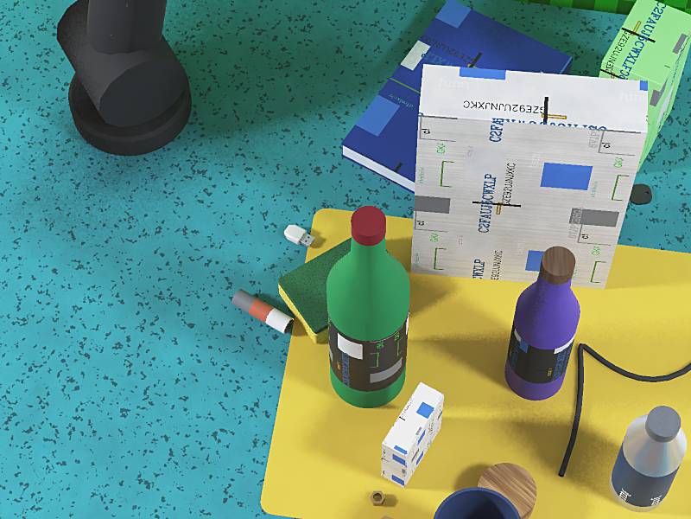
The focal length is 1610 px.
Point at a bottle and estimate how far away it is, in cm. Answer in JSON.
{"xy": [543, 329], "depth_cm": 147.7}
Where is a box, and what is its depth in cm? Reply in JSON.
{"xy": [523, 171], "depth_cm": 148.7}
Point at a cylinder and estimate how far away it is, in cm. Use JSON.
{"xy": [511, 486], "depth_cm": 153.2}
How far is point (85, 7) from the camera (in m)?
1.68
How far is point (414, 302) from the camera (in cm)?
166.0
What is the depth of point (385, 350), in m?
1.50
